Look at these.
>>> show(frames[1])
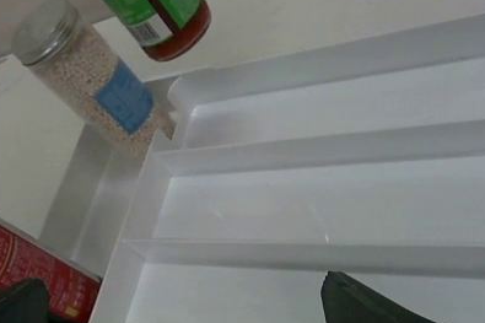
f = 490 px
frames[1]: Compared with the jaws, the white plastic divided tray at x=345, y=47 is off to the right.
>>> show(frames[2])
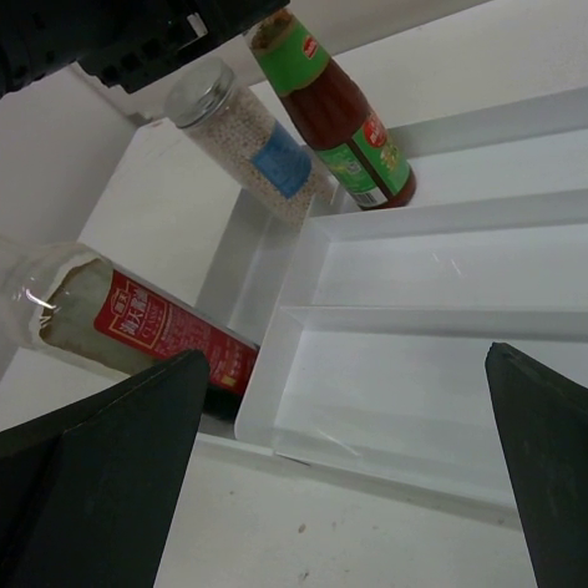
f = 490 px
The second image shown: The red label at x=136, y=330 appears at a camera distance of 11.0 in.
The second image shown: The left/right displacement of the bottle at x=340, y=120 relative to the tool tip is 0.3 in left.
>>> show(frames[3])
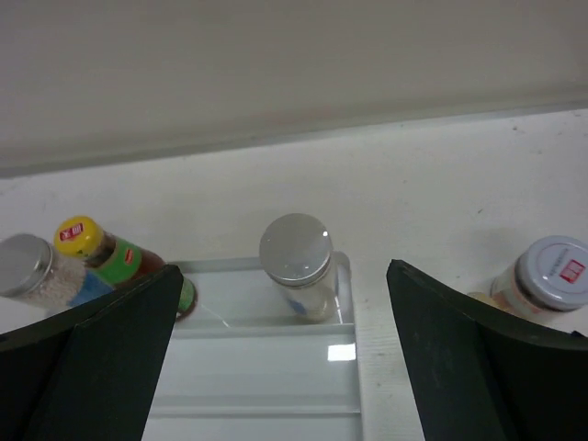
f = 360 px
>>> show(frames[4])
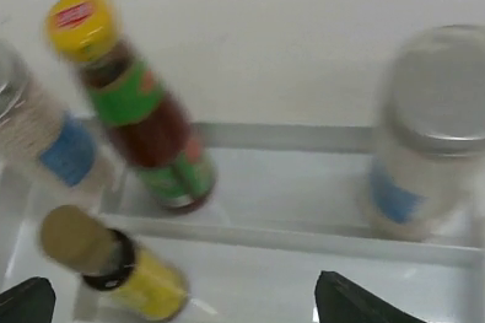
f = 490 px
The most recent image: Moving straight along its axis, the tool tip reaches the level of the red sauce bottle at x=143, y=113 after 5.2 in.
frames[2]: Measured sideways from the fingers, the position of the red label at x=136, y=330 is 4.9 in left.
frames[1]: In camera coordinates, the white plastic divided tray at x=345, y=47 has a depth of 13.9 in.
